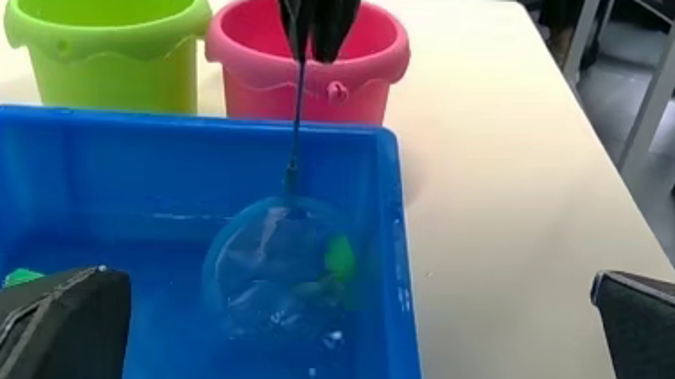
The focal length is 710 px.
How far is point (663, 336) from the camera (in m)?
0.083
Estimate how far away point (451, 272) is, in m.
0.374
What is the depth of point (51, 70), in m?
0.408
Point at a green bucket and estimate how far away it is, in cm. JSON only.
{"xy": [108, 33], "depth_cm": 38.4}
